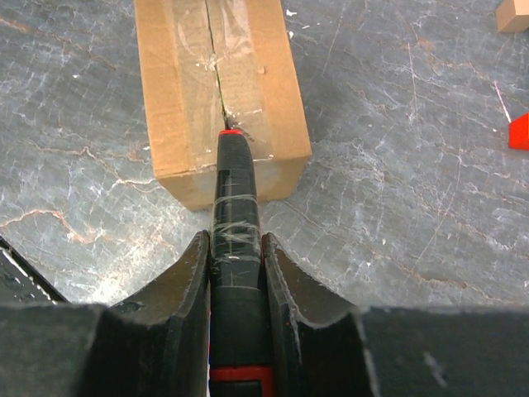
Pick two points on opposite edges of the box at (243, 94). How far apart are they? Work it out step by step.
Real size ≈ 9.5 cm
Opposite edges: (145, 107), (298, 88)
Apparent size = √((298 - 145)² + (107 - 88)²) = 154 px
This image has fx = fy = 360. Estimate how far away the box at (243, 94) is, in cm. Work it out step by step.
Depth = focal length · real size / apparent size = 360 · 9.5 / 154 = 22.2 cm
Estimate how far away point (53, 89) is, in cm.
35.8
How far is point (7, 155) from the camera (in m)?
0.346
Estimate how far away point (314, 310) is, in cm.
7.2
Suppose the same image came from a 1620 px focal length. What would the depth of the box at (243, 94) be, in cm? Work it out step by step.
Depth = focal length · real size / apparent size = 1620 · 9.5 / 154 = 99.9 cm
